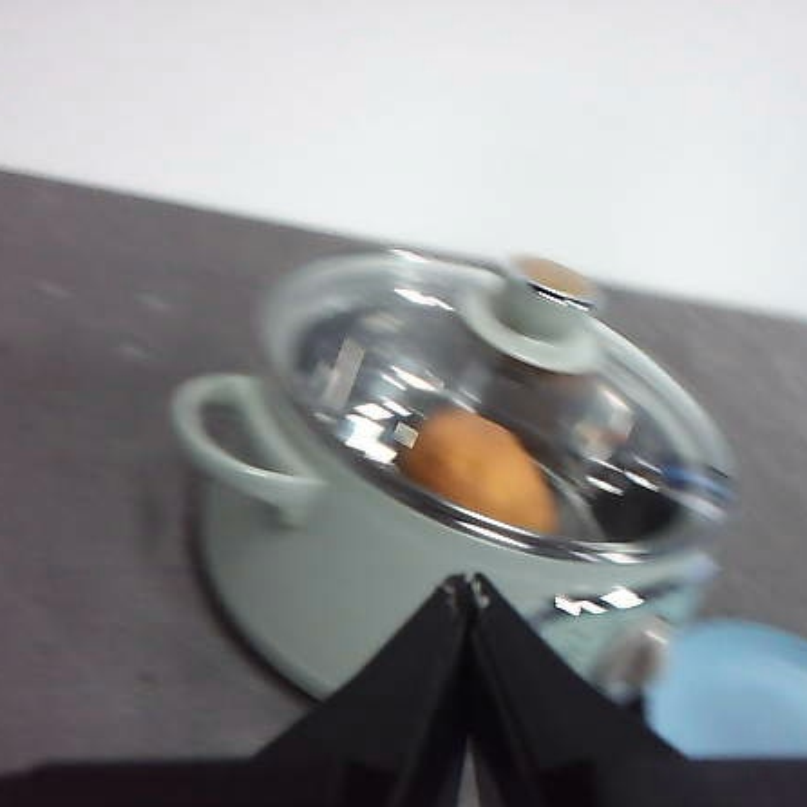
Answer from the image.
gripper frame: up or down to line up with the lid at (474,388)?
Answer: Down.
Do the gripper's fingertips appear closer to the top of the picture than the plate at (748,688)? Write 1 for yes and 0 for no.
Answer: 1.
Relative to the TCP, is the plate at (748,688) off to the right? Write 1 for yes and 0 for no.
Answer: 1
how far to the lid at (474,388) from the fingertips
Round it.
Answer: 28 centimetres.
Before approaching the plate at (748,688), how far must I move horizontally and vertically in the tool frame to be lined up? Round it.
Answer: Right by 16 centimetres, down by 23 centimetres.
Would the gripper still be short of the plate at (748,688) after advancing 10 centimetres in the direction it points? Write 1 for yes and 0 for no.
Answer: 1
